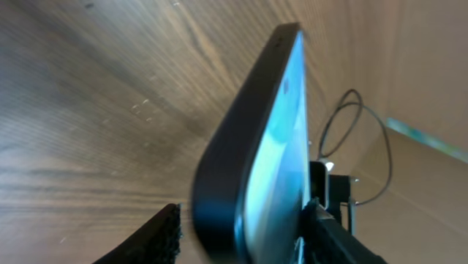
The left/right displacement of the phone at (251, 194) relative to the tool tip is 0.4 cm right.
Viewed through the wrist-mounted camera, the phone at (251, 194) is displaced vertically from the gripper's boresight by 4.6 cm up.
